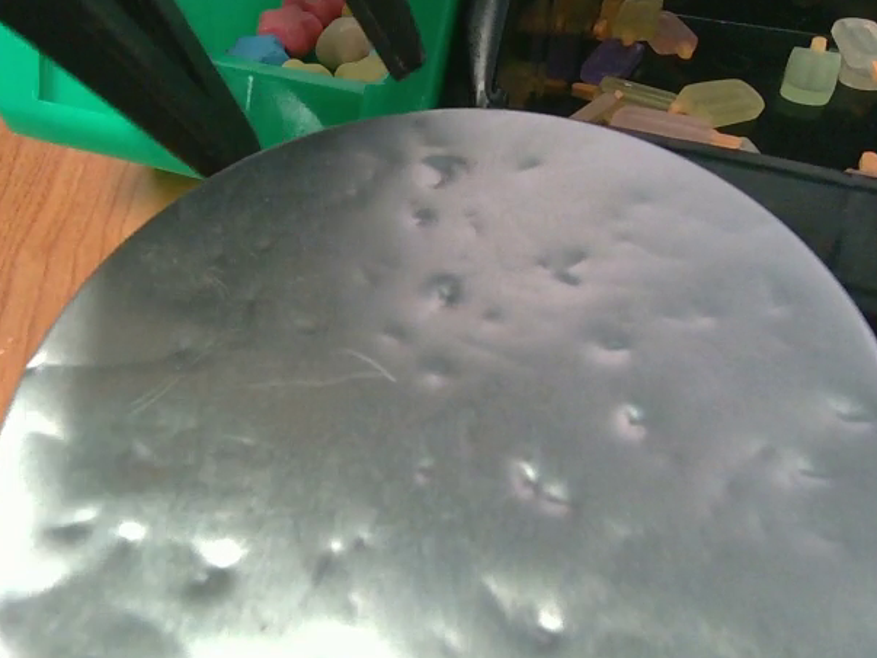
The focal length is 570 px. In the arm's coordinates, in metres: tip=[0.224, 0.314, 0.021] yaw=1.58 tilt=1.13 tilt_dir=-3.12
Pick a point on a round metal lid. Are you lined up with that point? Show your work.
Round metal lid: pixel (450, 393)
Going straight down, the gripper lands at: (452, 530)
Error right in the picture ≈ 0.002 m
Error up in the picture ≈ -0.006 m (measured in the arm's xy plane; from this camera angle, the point appears above the landing spot)
Picture right, in the arm's axes = (cos(yaw), sin(yaw)) = (cos(1.58), sin(1.58)) = (-0.009, 1.000)
Picture up, in the arm's axes = (-sin(yaw), cos(yaw)) = (-1.000, -0.009)
Move = error right · picture right + error up · picture up = 0.002 · (-0.009, 1.000) + (-0.006) · (-1.000, -0.009) = (0.006, 0.002) m
New position = tip + move = (0.224, 0.314) + (0.006, 0.002) = (0.230, 0.316) m
Length of the move = √(0.006² + 0.002²) = 0.006 m
Lined up (within 0.02 m)? 0.006 < 0.02, so yes
